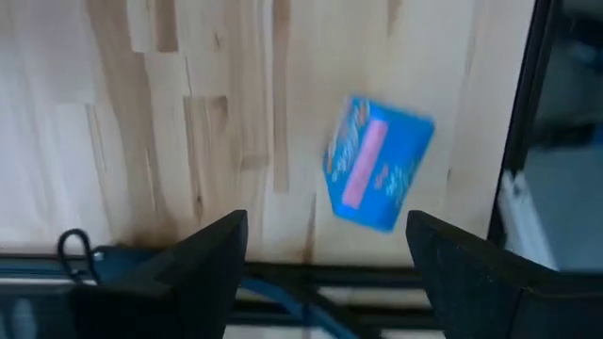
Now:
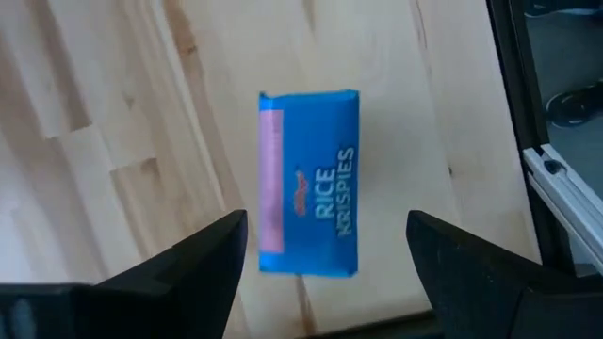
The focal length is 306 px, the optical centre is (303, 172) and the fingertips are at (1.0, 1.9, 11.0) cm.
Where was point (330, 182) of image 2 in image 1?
[399, 175]
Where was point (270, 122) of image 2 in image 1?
[377, 129]
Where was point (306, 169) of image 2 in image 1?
[390, 164]
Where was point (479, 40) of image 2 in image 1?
[507, 81]
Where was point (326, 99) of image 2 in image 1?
[414, 122]
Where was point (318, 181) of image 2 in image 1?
[394, 173]
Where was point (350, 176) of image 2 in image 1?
[410, 175]
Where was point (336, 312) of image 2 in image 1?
[333, 250]
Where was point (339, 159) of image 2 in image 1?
[410, 165]
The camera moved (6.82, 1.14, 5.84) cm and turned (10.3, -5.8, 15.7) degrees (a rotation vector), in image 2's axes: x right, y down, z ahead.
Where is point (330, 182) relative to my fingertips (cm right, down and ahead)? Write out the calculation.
Same point in image 1: (399, 175)
Lens distortion: small
With the camera's turn undone = (399, 175) rotated by (-10.3, 5.8, -15.7) degrees = (440, 199)
Shift in x = 440 - 330 = 110 px
Pixels from centre = 440 - 303 = 137 px
Depth = (focal length * move right - pixels from centre * move ahead) / shift = (306 * 6.82 - 137 * 5.84) / 110 = (2086.92 - 800.08) / 110 = 1286.84 / 110 = 11.7 cm
Right of the camera = (x - centre x) * depth / focal length = (330 - 303) * 11.7 / 306 = 1.0 cm
Down from the camera = (y - centre y) * depth / focal length = (182 - 172) * 11.7 / 306 = 0.4 cm
From the fingertips = (right, down, depth) - fingertips = (1.0, 0.4, 11.7) - (1.0, 1.9, 11.0) = (0.0, -1.5, 0.7) cm
Between the fingers? maybe
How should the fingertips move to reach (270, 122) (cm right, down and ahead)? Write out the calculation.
Same point in image 1: (377, 129)
Lens distortion: small
With the camera's turn undone = (377, 129) rotated by (-10.3, 5.8, -15.7) degrees = (402, 160)
Shift in x = 402 - 270 = 132 px
Pixels from centre = 402 - 303 = 99 px
Depth = (focal length * move right - pixels from centre * move ahead) / shift = (306 * 6.82 - 99 * 5.84) / 132 = (2086.92 - 578.16) / 132 = 1508.76 / 132 = 11.4 cm
Right of the camera = (x - centre x) * depth / focal length = (270 - 303) * 11.4 / 306 = -1.2 cm
Down from the camera = (y - centre y) * depth / focal length = (122 - 172) * 11.4 / 306 = -1.9 cm
From the fingertips = (right, down, depth) - fingertips = (-1.2, -1.9, 11.4) - (1.0, 1.9, 11.0) = (-2.2, -3.8, 0.4) cm
Between the fingers? no
